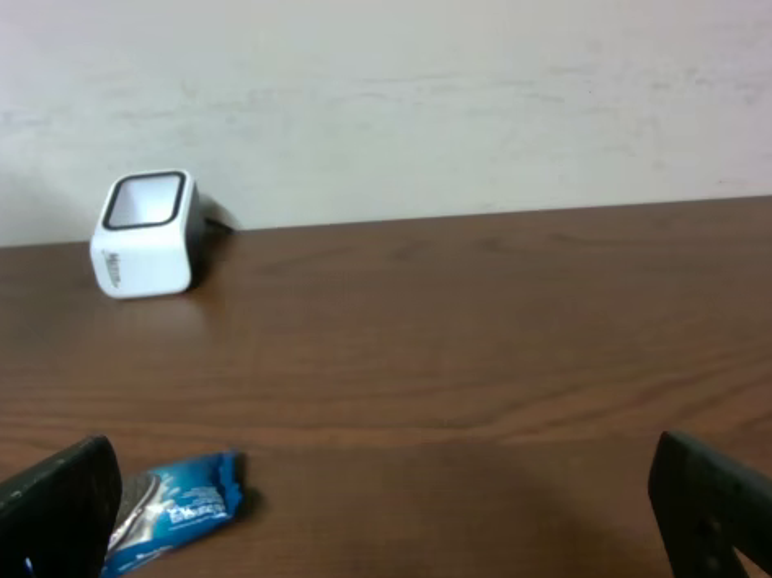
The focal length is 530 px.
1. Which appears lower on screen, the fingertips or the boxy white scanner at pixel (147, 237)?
the fingertips
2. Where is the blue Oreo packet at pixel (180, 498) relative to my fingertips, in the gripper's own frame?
10.0 cm left / 13.4 cm down / 12.6 cm forward
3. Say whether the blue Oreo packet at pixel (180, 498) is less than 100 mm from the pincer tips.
nope
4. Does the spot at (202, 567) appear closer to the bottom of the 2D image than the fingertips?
yep
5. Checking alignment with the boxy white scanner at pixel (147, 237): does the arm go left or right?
left
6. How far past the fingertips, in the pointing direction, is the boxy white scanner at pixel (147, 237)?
38.5 cm
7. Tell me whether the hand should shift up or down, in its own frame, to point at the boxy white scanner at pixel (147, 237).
down
